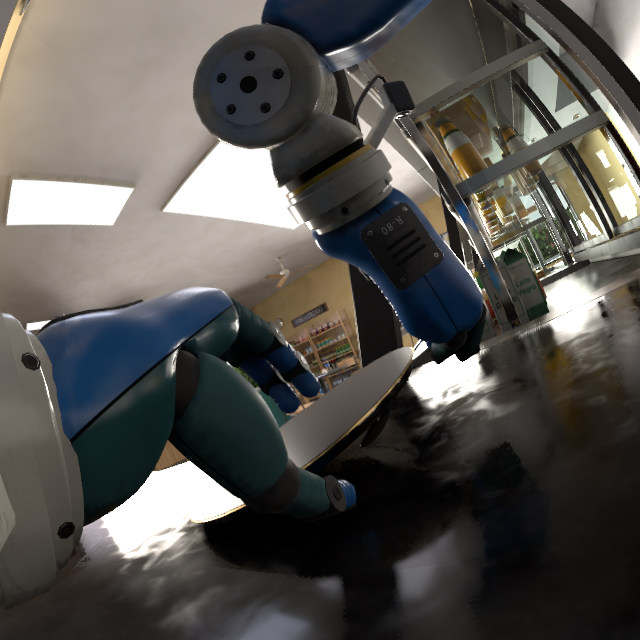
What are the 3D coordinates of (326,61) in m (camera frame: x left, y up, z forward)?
(-0.003, 0.135, 0.132)

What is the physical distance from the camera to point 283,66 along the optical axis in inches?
4.61

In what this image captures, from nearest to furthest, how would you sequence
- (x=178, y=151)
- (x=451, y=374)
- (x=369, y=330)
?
(x=451, y=374) → (x=369, y=330) → (x=178, y=151)

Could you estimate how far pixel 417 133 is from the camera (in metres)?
0.507

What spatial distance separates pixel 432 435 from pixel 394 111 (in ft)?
0.746

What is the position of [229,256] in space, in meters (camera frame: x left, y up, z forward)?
(1.513, 1.062, 5.208)

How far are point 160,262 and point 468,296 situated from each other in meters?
4.837

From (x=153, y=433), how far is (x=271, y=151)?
0.459 ft

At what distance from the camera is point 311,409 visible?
314 mm

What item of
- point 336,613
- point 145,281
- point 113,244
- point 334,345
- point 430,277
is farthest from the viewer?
point 334,345

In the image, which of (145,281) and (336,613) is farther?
(145,281)

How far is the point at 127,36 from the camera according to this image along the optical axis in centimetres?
117.2

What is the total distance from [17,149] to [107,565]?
2806 millimetres

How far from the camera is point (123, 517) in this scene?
248mm

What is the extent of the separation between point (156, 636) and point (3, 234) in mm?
3672

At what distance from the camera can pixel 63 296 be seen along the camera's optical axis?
11.976 feet

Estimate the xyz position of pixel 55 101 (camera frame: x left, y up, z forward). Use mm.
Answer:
(1762, 1456, 1285)

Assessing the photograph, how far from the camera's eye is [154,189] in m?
2.779

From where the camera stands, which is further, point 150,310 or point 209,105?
point 209,105

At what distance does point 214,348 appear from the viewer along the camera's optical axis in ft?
0.350

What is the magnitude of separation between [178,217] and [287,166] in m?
3.875

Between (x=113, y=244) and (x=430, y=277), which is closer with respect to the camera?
(x=430, y=277)

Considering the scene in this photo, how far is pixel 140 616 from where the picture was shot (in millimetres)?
84
